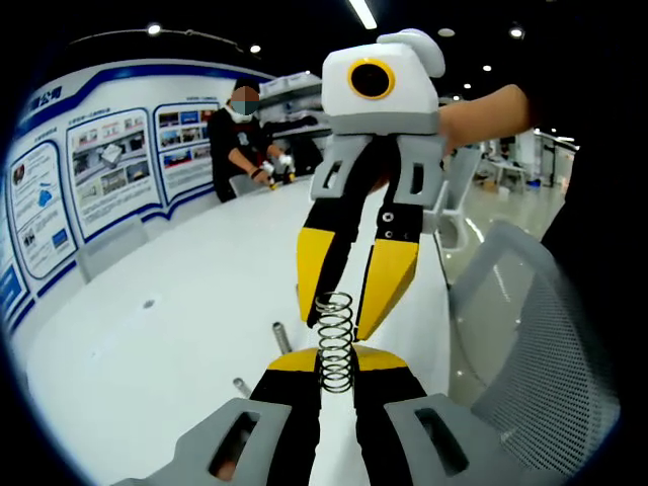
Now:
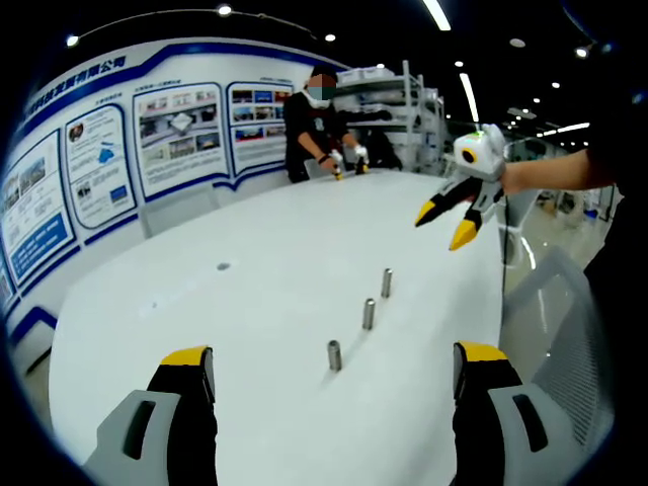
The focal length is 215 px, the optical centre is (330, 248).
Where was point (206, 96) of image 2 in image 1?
[133, 123]
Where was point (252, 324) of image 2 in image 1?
[176, 364]
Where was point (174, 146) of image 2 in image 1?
[106, 180]
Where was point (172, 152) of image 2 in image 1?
[105, 187]
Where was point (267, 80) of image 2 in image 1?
[193, 99]
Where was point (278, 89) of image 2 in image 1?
[204, 108]
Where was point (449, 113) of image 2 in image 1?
hidden
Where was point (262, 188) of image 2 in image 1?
[193, 213]
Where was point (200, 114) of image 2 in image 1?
[129, 143]
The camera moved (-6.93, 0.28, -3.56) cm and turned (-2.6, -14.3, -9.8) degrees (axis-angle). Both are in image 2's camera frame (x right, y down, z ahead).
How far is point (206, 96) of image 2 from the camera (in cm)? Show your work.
Same point in image 1: (133, 123)
Lens distortion: too large to triangulate
Estimated depth ≈ 149.0 cm
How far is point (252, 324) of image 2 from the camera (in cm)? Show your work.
Same point in image 1: (176, 364)
Lens distortion: too large to triangulate
Estimated depth ≈ 33.5 cm
